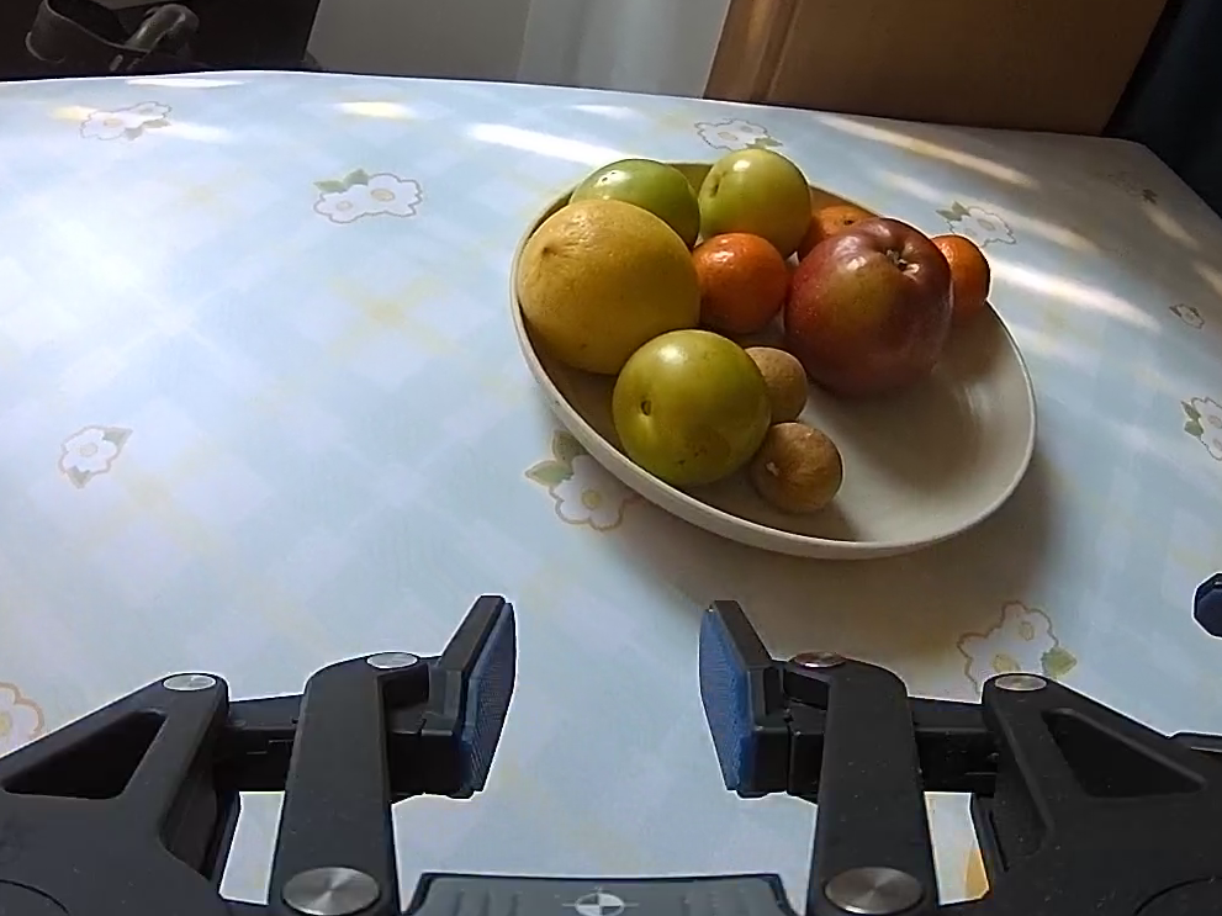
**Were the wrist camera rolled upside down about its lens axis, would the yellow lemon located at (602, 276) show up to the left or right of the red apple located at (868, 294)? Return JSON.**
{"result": "right"}

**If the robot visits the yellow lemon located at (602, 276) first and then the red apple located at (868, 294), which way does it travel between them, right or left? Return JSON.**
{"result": "right"}

